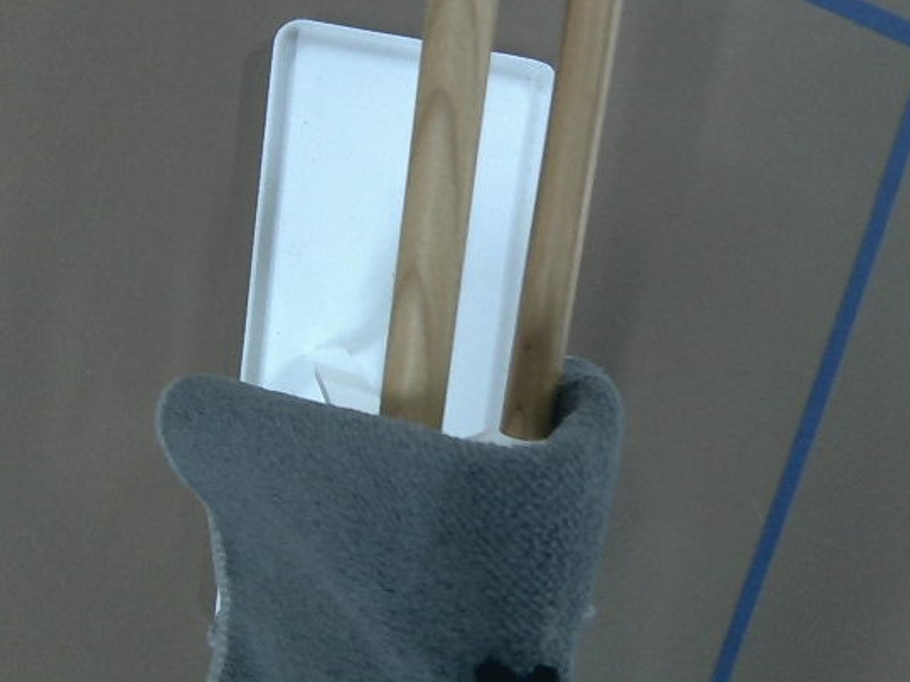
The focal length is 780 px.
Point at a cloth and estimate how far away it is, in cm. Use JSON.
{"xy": [395, 554], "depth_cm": 13.0}
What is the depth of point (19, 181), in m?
0.27
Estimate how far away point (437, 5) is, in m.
0.15
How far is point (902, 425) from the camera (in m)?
0.38
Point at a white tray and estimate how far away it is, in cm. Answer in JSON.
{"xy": [342, 83], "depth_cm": 28.7}
